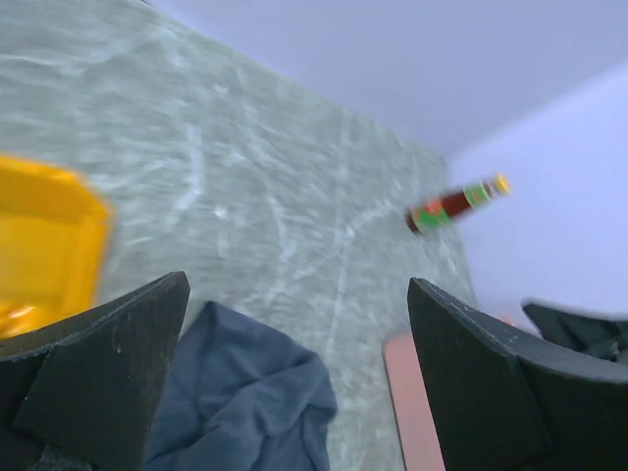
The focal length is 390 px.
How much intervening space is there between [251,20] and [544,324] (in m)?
0.56

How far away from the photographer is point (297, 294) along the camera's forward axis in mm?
514

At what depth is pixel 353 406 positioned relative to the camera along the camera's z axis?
1.685 ft

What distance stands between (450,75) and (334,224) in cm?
36.5

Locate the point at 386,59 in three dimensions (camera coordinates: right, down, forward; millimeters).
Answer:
(126, -307, 656)

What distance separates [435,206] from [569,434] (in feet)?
2.23

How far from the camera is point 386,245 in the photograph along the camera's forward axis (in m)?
0.68

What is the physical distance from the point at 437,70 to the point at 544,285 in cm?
46.5

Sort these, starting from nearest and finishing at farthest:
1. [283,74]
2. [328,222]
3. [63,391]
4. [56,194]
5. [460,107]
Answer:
[63,391] → [56,194] → [328,222] → [283,74] → [460,107]

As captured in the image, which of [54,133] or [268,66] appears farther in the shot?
[268,66]

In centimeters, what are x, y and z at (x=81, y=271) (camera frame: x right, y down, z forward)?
(-19.4, 2.8, 32.0)

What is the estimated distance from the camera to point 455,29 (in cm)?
60.7

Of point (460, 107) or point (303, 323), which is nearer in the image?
point (303, 323)

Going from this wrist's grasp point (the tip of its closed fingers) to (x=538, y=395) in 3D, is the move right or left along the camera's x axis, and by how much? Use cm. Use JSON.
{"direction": "right", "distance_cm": 4.3}

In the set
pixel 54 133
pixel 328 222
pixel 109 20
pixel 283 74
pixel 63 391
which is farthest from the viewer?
pixel 283 74

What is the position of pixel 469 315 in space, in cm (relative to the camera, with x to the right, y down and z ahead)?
(4.2, 2.1, 10.2)

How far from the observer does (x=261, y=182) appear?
1.769 ft

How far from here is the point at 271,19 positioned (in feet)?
1.87

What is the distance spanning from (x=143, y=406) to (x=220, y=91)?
1.668 ft

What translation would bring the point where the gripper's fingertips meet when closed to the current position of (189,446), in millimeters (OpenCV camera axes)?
(-101, 164, 181)

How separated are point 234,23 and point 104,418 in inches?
23.80

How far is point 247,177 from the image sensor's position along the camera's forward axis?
1.726 ft

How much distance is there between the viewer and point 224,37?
1.905 feet

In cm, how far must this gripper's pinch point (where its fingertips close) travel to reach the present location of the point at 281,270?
36.3

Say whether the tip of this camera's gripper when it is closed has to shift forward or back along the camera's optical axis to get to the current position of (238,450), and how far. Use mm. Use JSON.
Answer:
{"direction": "forward", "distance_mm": 187}

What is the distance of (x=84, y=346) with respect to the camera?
83 mm

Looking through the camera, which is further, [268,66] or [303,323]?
[268,66]
